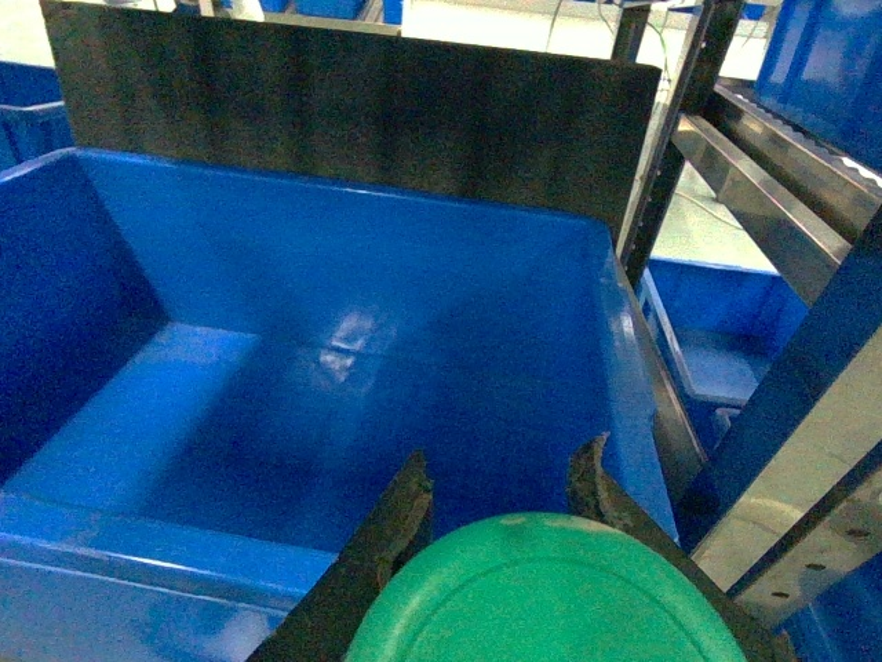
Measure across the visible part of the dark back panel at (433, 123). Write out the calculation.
Physical size ≈ 46.8 cm
Opposite edges: (57, 70), (638, 153)
Size in the image = √((638 − 57)² + (153 − 70)²) = 587 px
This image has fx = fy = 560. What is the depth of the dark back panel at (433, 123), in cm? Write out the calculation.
Distance from the camera = focal length × physical size / size in the image = 560 × 46.8 / 587 = 44.6 cm
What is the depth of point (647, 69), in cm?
38.6
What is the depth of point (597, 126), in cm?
40.7
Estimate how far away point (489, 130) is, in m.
0.419
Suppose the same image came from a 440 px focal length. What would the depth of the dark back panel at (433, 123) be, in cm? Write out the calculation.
Distance from the camera = focal length × physical size / size in the image = 440 × 46.8 / 587 = 35.1 cm
